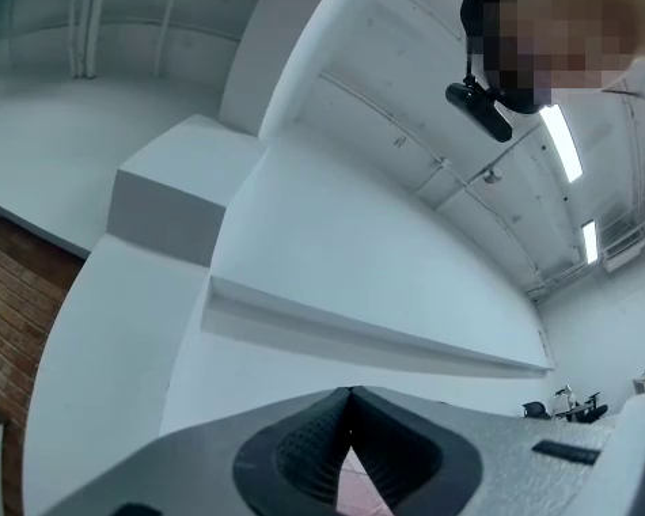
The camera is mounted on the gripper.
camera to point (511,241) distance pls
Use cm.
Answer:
223.6
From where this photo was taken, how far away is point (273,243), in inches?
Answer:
34.1
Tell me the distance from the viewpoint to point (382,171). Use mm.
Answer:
1982
